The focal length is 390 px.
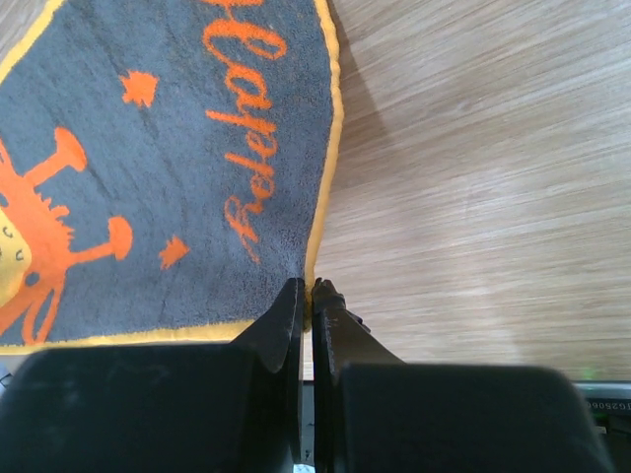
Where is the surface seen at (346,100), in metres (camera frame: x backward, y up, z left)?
(-0.202, 0.071, -0.016)

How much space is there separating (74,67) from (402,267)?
0.867 feet

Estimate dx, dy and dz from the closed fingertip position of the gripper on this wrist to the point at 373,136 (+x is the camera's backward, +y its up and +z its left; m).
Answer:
(-0.056, 0.071, -0.033)

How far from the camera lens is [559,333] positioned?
0.706 ft

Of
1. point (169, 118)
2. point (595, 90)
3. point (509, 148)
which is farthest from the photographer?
point (169, 118)

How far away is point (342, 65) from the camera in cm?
19.5

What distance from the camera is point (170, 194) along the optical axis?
0.286 m

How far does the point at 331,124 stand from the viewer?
0.660 ft

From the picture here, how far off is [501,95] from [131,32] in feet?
0.707

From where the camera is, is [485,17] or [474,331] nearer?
[485,17]

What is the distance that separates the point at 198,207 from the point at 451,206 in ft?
0.557

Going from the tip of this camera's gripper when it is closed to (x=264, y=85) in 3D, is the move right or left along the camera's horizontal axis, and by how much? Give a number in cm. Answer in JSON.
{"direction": "left", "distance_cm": 2.6}

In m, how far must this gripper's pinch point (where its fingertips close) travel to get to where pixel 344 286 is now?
0.118

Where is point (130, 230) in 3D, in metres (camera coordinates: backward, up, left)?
(-0.326, 0.005, 0.158)

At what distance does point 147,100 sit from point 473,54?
202 millimetres

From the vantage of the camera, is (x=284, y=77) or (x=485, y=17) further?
(x=284, y=77)

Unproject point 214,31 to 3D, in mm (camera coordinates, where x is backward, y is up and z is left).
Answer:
(-212, 114, 57)

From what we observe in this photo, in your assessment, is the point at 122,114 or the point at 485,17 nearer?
the point at 485,17

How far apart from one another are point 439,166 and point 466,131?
0.022 m

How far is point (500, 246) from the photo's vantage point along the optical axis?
0.675 ft

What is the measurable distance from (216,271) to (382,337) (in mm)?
123

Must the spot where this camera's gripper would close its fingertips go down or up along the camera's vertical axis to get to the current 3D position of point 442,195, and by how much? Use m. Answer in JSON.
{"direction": "up", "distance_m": 0.040}

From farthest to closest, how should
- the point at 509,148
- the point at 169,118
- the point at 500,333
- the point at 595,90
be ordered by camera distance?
1. the point at 169,118
2. the point at 500,333
3. the point at 509,148
4. the point at 595,90

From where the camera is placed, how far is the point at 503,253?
207mm

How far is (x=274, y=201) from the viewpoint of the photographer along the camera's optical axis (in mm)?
229

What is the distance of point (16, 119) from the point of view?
0.324m

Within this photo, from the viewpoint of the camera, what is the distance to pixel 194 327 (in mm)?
246
